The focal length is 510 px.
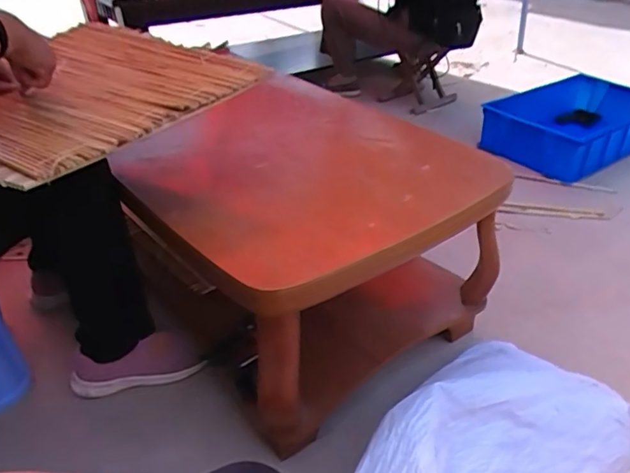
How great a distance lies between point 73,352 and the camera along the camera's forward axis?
0.945 meters

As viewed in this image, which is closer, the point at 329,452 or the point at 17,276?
the point at 329,452

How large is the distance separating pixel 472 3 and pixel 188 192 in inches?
50.78

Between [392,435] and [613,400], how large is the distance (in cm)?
38.5

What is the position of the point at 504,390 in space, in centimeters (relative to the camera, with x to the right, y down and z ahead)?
(28.2, 22.9, 73.8)

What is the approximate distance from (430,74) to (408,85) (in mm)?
104

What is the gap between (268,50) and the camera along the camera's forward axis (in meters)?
2.400

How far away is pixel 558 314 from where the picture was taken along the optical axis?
1.075 meters

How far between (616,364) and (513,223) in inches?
18.93

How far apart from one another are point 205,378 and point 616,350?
0.820 metres

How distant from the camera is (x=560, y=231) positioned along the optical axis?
1334 mm

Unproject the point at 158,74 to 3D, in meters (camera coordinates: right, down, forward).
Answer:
(-0.266, -0.277, 0.891)

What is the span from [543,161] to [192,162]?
46.79 inches

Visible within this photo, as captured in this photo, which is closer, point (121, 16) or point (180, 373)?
point (180, 373)

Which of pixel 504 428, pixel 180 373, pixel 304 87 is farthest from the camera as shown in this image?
pixel 304 87

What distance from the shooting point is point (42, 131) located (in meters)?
0.750

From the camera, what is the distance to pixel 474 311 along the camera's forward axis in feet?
3.248

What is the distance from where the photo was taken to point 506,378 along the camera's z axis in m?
0.753

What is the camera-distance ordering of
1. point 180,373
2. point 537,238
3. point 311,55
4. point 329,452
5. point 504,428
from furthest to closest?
1. point 311,55
2. point 537,238
3. point 180,373
4. point 329,452
5. point 504,428

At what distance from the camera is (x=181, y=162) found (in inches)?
38.02

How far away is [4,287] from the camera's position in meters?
1.316

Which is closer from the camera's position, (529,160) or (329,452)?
(329,452)

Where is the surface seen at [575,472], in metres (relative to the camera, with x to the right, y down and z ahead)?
(0.370, 0.336, 0.696)
